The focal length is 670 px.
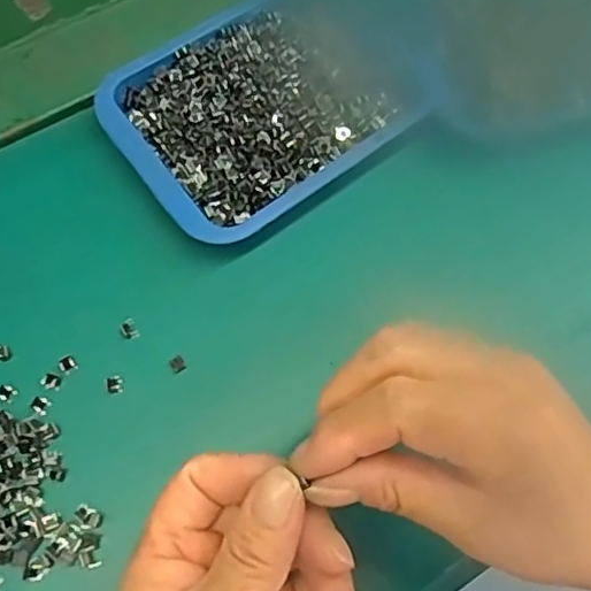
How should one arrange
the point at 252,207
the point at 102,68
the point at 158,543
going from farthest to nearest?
the point at 102,68 > the point at 252,207 > the point at 158,543

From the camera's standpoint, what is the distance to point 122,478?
0.30 m

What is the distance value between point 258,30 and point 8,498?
0.26m

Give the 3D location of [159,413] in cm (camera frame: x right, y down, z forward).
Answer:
(-6.4, 5.5, 31.4)

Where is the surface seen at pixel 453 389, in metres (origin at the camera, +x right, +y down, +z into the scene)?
(0.047, 0.028, 0.198)

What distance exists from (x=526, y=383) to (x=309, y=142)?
0.18 metres

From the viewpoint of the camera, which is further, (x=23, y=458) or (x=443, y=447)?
(x=23, y=458)

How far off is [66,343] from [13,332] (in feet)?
0.09

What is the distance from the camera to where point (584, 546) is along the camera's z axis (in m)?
0.21

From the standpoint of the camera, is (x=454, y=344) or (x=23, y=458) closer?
(x=454, y=344)

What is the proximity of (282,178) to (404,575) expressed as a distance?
19.1 cm

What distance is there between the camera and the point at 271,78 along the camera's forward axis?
34.0 centimetres

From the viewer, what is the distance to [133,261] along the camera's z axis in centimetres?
33.5

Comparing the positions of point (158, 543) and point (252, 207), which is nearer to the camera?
point (158, 543)

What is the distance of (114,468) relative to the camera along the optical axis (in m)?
0.30

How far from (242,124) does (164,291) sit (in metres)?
0.09

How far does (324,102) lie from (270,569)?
228mm

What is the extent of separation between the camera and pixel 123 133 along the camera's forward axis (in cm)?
33.4

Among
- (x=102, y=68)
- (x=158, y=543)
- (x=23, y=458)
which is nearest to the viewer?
(x=158, y=543)

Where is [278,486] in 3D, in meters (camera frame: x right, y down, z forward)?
(-0.005, 0.060, 0.210)

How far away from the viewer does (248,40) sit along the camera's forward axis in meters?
0.35

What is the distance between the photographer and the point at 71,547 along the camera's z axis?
0.28 metres

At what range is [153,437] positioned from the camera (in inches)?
12.21
